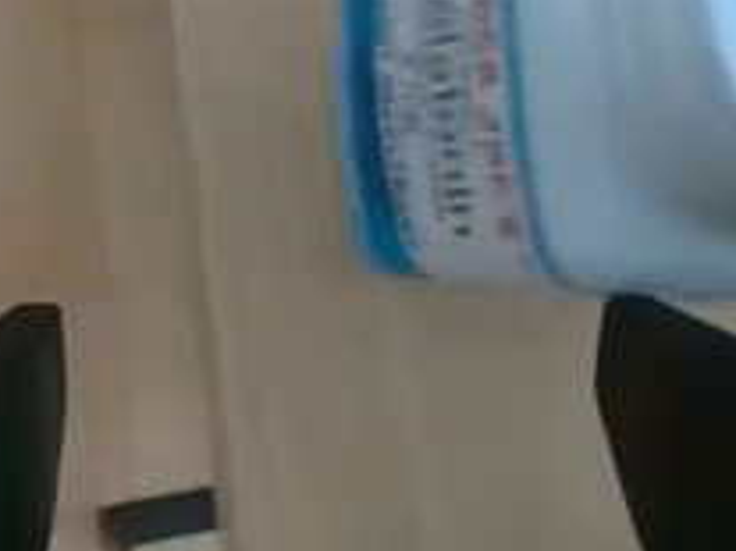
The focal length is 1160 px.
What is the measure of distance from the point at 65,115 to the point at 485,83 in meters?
0.199

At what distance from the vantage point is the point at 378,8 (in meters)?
0.134

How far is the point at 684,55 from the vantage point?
0.088 metres

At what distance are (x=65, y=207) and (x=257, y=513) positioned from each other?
15.5 centimetres

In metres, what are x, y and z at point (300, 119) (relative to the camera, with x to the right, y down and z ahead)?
(-0.010, -0.021, 0.157)

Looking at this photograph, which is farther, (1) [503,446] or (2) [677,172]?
(1) [503,446]

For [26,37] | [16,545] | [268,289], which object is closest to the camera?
[16,545]

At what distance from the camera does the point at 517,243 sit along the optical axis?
117mm

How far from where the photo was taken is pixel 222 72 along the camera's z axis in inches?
6.02

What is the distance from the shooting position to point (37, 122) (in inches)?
11.27

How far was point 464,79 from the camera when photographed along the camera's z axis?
116 mm

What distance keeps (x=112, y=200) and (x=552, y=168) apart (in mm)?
204

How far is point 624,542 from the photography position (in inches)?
6.86

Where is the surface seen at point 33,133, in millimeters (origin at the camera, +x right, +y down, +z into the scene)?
(-86, -36, 286)

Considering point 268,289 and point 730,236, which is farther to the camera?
point 268,289

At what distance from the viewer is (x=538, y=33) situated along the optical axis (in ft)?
0.345

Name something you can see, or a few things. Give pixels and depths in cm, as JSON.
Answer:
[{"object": "shelf", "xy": [517, 463], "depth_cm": 16.8}]

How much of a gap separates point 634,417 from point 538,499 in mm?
69
